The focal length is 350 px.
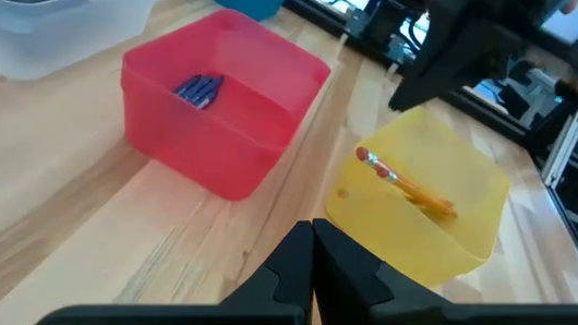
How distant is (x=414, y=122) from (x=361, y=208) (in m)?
0.133

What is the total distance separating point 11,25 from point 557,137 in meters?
0.802

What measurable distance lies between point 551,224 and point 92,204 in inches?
22.90

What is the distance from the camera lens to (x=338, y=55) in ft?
2.018

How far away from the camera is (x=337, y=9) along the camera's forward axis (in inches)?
28.92

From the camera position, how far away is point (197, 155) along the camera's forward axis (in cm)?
25.1

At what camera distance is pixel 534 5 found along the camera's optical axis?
0.769ft

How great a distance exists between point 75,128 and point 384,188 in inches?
9.17

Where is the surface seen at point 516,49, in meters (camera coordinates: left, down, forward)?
(-0.148, -0.074, 0.236)

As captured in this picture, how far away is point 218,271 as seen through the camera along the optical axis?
227 millimetres

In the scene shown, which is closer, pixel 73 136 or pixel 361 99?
pixel 73 136

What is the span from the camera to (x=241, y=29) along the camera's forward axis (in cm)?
37.5

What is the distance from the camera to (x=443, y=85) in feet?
0.887

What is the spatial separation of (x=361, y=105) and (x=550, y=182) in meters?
0.381

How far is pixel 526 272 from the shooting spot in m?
0.391

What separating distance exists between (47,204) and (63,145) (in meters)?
0.052

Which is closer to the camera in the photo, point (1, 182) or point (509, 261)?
point (1, 182)

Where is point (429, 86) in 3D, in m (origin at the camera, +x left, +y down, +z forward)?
(-0.104, -0.056, 0.266)

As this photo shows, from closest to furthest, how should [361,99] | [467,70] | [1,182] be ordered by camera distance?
[1,182]
[467,70]
[361,99]

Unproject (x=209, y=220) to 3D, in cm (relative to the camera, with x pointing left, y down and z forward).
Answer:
(5.7, 4.2, 25.1)

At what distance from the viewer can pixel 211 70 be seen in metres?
0.388

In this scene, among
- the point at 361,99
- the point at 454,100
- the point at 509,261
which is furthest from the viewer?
the point at 454,100

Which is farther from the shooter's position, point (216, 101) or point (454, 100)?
point (454, 100)
